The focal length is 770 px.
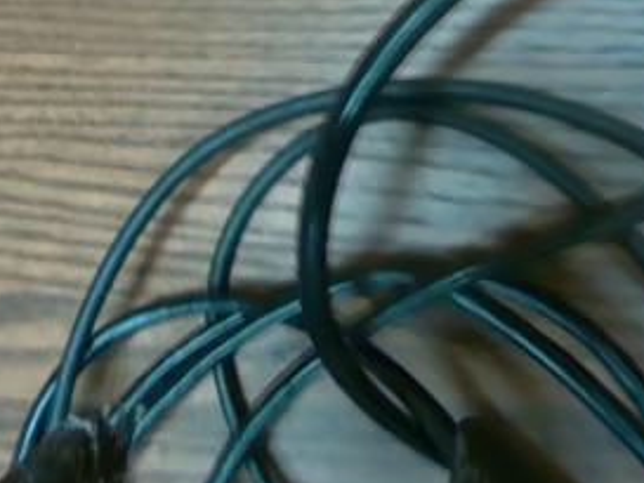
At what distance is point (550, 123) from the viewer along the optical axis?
5.69 inches

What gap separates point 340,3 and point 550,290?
7.0cm

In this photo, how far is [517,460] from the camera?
0.266ft

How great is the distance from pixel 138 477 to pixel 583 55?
130 mm

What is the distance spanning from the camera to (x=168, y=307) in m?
0.166

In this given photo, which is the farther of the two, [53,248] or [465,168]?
[53,248]

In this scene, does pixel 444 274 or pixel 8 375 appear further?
pixel 8 375

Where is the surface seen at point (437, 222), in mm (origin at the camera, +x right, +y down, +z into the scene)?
(23, -4, 152)

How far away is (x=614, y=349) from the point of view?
0.143 meters

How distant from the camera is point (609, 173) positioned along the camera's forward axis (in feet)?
0.468

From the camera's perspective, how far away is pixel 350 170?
0.156 m

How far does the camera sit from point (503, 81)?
0.146 metres

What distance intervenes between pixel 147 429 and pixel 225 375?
0.078ft

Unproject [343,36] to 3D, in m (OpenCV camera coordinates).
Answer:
(0.004, -0.042, 0.154)

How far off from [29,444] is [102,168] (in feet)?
0.218

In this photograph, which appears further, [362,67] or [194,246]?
[194,246]

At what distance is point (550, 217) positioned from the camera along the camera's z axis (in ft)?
0.479

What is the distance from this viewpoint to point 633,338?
14.4 cm

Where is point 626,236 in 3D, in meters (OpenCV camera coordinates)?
(0.055, -0.001, 0.141)

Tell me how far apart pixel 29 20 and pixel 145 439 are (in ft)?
0.329

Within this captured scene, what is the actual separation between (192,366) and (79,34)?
3.12 inches
